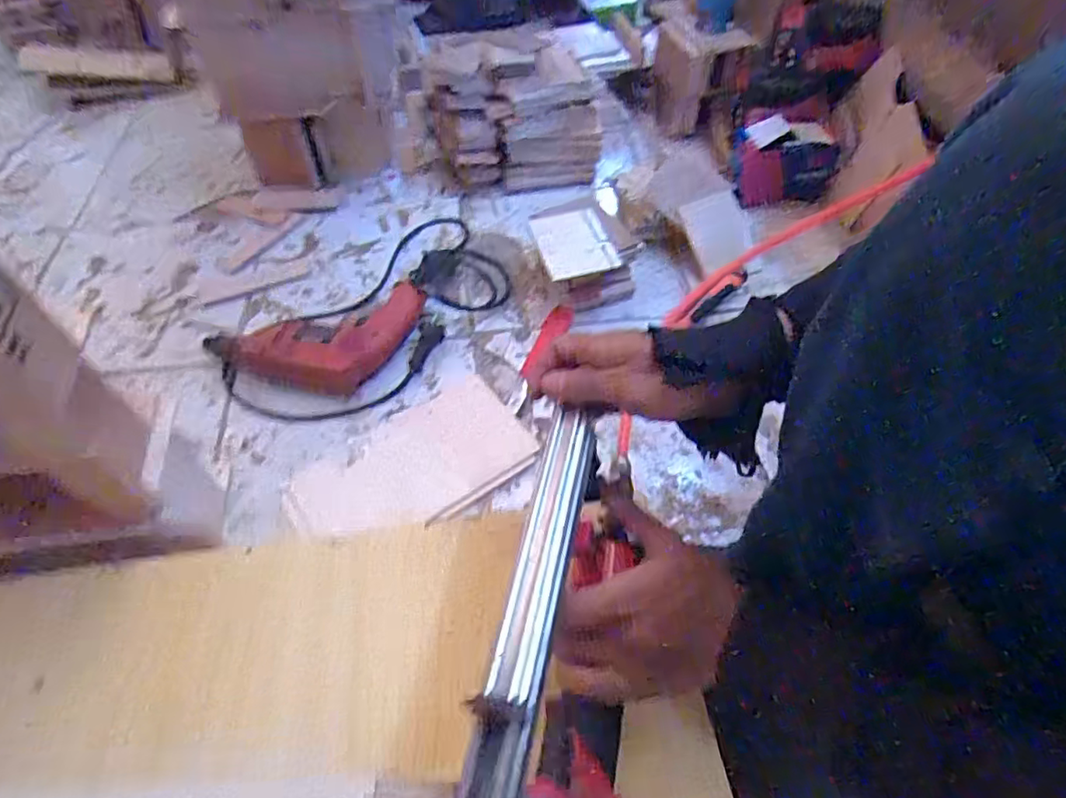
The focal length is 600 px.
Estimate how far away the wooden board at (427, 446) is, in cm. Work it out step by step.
Endpoints: (299, 533), (510, 410)
Actual span ≈ 26.7 cm
Span in pixels = √((510 − 299)² + (533 − 410)²) = 244 px
Distance from the camera = focal length × actual span ÷ span in pixels = 600 × 26.7 ÷ 244 = 65.7 cm
